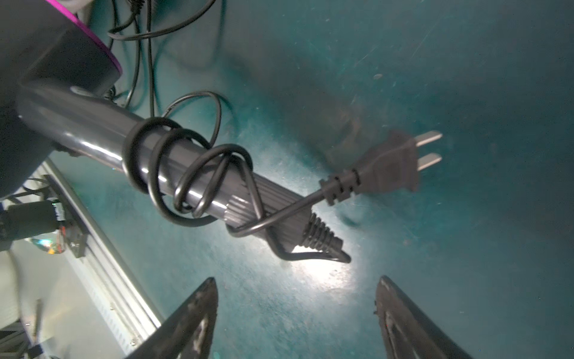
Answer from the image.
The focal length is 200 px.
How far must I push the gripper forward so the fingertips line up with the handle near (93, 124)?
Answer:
It's 47 millimetres.
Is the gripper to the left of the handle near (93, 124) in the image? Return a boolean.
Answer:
false
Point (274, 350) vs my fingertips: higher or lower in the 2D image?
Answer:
Point (274, 350) is lower in the 2D image.
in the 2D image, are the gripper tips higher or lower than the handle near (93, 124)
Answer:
In the 2D image, the gripper tips appear lower than the handle near (93, 124).
